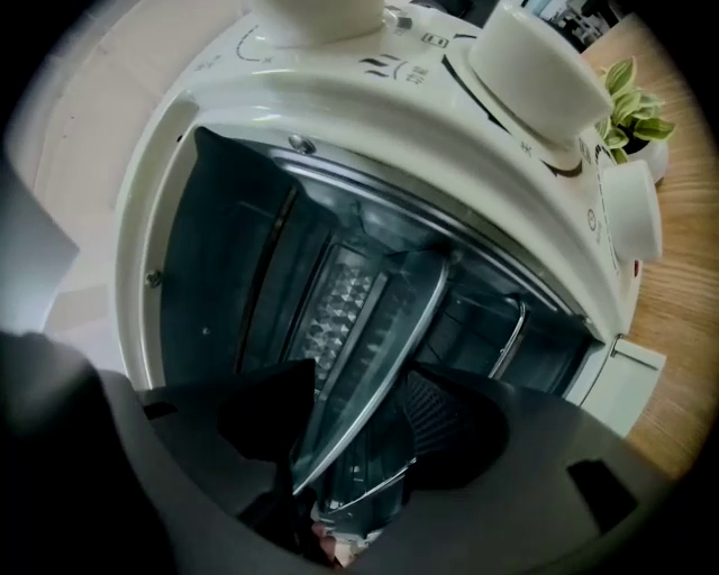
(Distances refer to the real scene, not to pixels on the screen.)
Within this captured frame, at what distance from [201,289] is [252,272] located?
3.4cm

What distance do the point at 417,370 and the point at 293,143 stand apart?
102mm

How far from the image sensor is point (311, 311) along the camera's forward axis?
27.9 cm

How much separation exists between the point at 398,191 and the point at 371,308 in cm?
24.4

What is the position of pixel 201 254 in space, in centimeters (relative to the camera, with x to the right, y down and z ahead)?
(-6.8, -1.1, 5.7)

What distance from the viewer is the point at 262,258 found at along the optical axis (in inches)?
3.79

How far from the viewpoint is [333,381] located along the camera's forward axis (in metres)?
0.296

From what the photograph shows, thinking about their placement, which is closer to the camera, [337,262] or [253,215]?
[253,215]

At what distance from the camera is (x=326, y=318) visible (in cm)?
28.3

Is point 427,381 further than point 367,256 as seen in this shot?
No

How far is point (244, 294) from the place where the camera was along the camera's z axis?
93mm

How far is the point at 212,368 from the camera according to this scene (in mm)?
101

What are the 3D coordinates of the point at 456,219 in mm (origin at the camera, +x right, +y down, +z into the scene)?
(30, -19, 46)

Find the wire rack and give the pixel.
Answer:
[382, 484]

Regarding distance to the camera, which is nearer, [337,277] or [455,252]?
[455,252]

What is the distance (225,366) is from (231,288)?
7.6 cm

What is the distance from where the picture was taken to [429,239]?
0.067 m

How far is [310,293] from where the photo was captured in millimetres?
265
